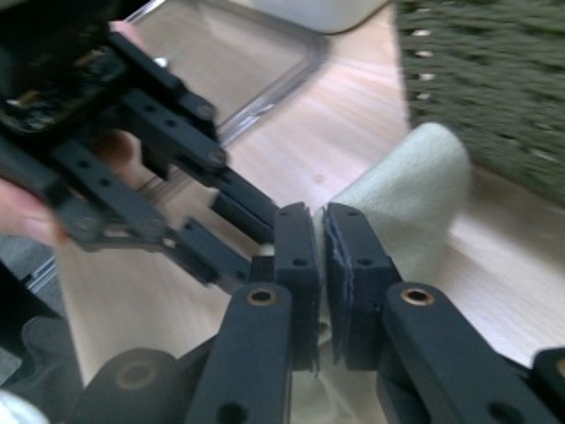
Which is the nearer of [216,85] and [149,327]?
[149,327]

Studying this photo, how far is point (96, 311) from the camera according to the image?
20.3 cm

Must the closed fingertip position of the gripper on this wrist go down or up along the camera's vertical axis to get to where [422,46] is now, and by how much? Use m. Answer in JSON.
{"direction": "up", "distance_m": 0.071}

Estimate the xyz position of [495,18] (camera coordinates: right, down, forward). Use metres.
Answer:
(0.065, -0.059, 0.117)

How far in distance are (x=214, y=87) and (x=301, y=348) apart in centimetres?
25.6

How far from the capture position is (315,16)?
26.5 cm

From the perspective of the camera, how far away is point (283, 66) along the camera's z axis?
10.66 inches

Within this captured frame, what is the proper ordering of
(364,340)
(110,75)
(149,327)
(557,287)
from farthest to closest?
(149,327) > (110,75) > (557,287) > (364,340)

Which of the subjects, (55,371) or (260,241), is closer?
(260,241)

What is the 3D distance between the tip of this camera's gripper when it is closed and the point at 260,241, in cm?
5.6

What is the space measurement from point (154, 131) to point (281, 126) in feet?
0.30

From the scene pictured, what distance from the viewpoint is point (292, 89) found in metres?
0.25

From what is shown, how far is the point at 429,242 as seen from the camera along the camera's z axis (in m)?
0.13

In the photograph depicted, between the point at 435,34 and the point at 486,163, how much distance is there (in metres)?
0.06

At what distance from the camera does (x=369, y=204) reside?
0.10 m

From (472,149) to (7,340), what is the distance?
480 millimetres

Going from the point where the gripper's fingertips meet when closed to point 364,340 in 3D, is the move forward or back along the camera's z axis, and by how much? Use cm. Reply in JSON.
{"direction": "back", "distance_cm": 4.0}

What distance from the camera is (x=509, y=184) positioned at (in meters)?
0.16

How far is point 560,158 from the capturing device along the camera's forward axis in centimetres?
13.1

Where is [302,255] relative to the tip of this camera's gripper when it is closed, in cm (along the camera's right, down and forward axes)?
(-0.5, 0.2, -3.7)

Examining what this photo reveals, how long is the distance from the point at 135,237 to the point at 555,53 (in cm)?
14.6

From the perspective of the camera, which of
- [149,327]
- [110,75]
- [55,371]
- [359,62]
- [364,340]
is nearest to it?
[364,340]

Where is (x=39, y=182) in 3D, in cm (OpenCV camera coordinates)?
(-8.1, -1.0, 12.7)

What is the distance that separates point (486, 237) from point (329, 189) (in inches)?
2.91

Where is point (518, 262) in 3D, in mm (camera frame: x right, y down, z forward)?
(86, 18, 139)

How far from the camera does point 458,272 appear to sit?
145 mm

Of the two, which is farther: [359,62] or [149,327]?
[359,62]
